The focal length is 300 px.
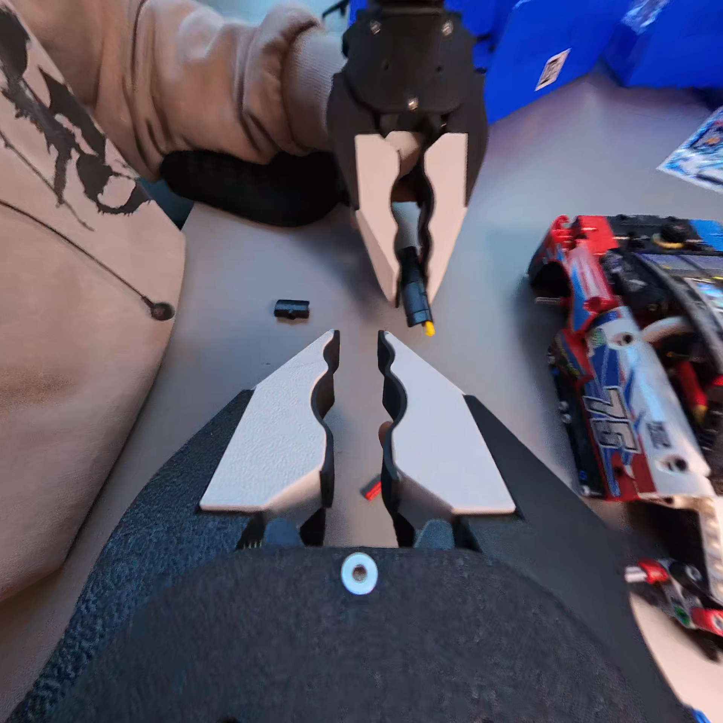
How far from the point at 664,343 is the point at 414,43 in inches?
8.49

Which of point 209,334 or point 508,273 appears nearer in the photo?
point 209,334

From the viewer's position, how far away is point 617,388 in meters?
0.16

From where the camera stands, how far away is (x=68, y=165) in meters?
0.18

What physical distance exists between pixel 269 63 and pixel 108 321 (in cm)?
22.1

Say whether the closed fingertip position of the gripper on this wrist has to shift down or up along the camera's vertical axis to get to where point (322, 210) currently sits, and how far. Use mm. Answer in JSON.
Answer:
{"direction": "up", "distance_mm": 123}

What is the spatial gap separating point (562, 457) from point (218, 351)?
8.98 inches

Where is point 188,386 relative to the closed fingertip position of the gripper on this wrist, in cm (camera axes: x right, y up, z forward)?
(-11.3, -3.1, 4.6)

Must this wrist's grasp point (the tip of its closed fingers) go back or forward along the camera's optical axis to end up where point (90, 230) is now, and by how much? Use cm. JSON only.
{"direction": "forward", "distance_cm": 3.4}

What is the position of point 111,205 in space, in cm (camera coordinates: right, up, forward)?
(-17.2, 10.8, 20.9)

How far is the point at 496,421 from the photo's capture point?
8.5 centimetres

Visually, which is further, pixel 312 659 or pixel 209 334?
pixel 209 334

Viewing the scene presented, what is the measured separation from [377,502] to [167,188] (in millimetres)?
353

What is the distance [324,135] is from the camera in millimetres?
248

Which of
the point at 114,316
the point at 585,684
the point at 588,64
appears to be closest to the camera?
the point at 585,684

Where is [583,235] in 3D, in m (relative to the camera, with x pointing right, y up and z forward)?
(0.147, 0.083, 0.200)

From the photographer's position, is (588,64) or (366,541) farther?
(588,64)

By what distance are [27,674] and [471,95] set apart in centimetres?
36.3

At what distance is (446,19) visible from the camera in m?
0.17

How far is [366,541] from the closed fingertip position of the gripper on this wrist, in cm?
10.7

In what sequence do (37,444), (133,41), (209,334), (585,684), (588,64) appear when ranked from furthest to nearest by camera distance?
(588,64)
(133,41)
(209,334)
(37,444)
(585,684)

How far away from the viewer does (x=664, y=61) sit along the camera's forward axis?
375 millimetres

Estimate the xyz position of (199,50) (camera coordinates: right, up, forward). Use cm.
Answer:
(-12.7, 24.5, 23.9)

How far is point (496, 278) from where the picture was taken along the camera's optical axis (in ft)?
0.80

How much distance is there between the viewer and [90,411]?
6.35 inches

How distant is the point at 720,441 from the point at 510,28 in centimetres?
35.4

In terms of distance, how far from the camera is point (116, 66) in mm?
242
